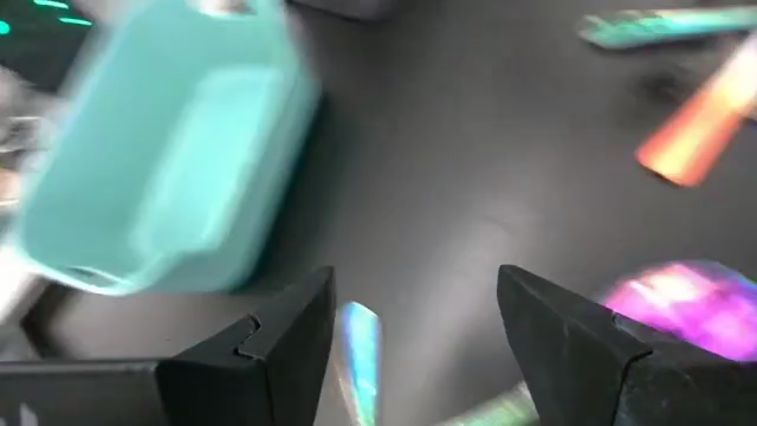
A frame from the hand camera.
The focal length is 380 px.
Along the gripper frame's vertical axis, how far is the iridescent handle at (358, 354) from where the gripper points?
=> 9.3 centimetres down
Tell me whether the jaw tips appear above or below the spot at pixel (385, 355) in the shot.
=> above
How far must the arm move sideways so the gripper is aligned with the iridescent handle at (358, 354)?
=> 2.4 centimetres left
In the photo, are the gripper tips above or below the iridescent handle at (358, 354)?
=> above
